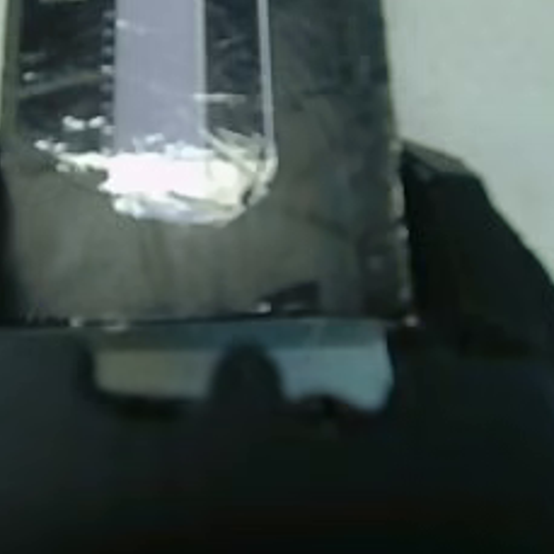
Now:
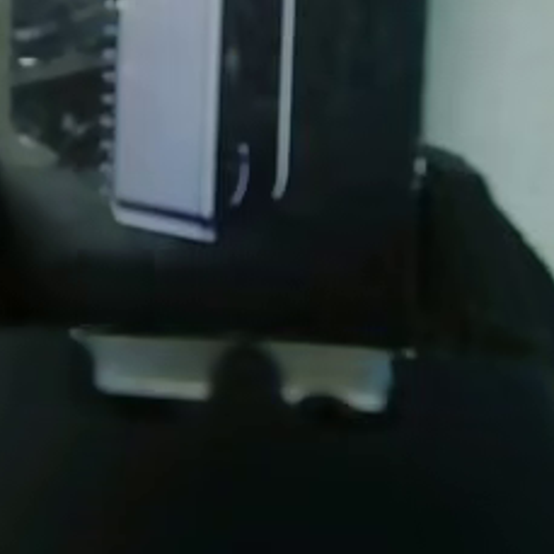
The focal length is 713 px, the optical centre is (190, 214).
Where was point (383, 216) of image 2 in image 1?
moved
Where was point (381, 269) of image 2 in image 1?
moved
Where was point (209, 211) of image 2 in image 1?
moved
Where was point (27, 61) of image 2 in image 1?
moved
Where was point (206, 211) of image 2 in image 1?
moved
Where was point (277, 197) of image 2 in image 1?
moved
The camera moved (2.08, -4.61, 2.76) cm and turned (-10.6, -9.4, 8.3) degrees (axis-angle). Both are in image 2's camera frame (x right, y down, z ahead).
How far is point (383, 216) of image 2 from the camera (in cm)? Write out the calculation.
Match in image 1: it moved, so can't triangulate
Depth ≈ 9.5 cm
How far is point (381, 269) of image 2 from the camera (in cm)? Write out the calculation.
Match in image 1: it moved, so can't triangulate
Depth ≈ 9.4 cm
